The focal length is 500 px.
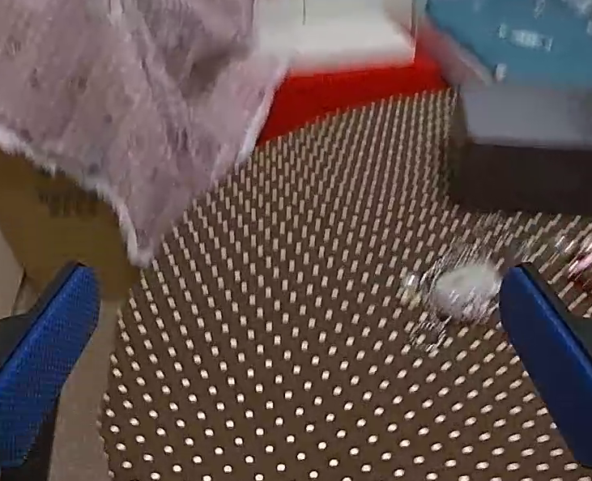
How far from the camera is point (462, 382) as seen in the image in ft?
0.863

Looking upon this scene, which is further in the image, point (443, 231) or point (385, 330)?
point (443, 231)

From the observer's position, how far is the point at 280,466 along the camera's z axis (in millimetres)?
237

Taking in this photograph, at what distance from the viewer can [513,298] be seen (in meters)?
0.107

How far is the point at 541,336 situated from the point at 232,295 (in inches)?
9.68

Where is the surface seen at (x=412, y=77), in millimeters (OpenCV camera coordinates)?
(335, -456, 1333)

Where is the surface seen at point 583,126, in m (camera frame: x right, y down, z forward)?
(0.214, -0.074, 0.319)

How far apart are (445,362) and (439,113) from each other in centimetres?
28.1

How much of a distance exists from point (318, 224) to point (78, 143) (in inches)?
26.54

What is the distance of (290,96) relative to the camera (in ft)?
4.323

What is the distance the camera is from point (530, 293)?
99 millimetres

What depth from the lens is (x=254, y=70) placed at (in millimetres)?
1275

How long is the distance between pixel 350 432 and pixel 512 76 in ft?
3.626

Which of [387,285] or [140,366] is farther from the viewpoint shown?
[387,285]

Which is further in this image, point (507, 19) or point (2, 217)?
point (507, 19)

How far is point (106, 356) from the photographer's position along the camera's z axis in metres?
1.098

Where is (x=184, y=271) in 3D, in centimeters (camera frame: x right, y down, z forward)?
(-7.5, 2.3, 33.4)

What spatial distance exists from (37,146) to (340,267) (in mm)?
752

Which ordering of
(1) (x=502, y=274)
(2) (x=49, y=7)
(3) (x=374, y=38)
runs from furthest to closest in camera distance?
(3) (x=374, y=38) → (2) (x=49, y=7) → (1) (x=502, y=274)

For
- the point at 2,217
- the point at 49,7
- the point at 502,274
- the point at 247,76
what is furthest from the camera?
the point at 247,76

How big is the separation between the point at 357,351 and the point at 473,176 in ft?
0.498

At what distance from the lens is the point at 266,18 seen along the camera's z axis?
1.496 meters

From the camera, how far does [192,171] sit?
3.124 feet
